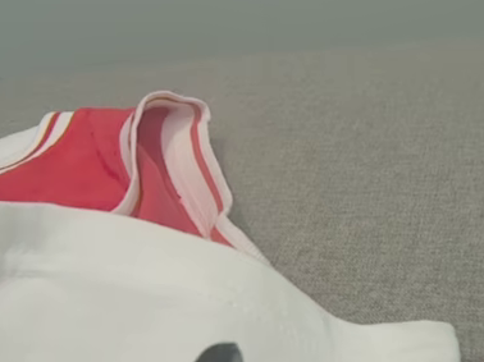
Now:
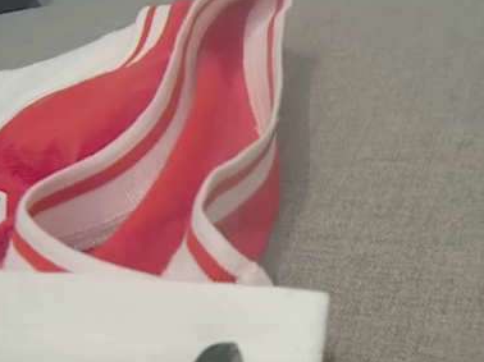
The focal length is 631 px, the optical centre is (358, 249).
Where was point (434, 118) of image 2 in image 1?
[289, 231]
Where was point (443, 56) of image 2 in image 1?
[305, 174]
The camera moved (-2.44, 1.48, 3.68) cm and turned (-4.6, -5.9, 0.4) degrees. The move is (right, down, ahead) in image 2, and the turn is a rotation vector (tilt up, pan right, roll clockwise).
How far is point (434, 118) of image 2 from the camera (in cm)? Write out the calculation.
Same point in image 1: (289, 231)
Lens distortion: small
Without the rotation = (289, 231) rotated by (4.6, 5.9, -0.4) degrees = (354, 181)
Disparity in x = 354 - 434 = -80 px
Pixels from centre = 354 - 358 = -4 px
Depth = (focal length × move right - pixels from centre × move ahead) / disparity = (631 × (-2.44) - (-4) × 3.68) / (-80) = (-1539.64 - (-14.72)) / (-80) = -1524.92 / (-80) = 19.1 cm
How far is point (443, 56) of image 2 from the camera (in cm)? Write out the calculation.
Same point in image 1: (305, 174)
Lens distortion: small
Without the rotation = (305, 174) rotated by (4.6, 5.9, -0.4) degrees = (369, 122)
Disparity in x = 369 - 443 = -74 px
Pixels from centre = 369 - 358 = 11 px
Depth = (focal length × move right - pixels from centre × move ahead) / disparity = (631 × (-2.44) - 11 × 3.68) / (-74) = (-1539.64 - 40.48) / (-74) = -1580.12 / (-74) = 21.4 cm
